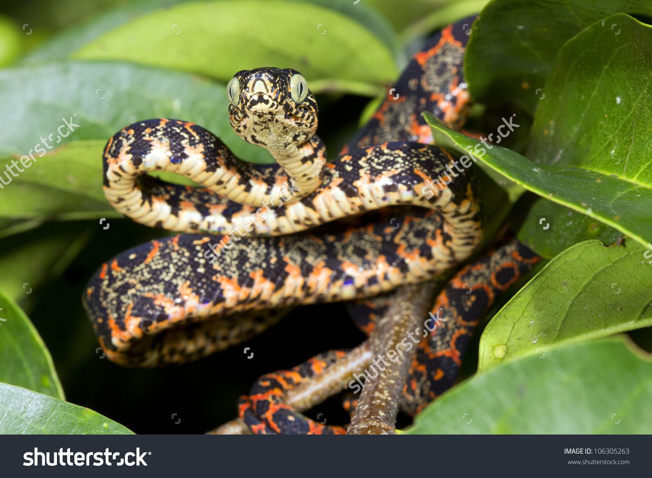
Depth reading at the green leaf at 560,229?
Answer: 5.0 inches
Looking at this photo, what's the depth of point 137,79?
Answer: 6.4 inches
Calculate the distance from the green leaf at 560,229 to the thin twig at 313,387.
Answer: 2.3 inches
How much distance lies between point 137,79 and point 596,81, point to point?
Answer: 3.7 inches
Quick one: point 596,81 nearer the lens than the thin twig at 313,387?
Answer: Yes
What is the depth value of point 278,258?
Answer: 5.7 inches
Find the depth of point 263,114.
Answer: 4.5 inches
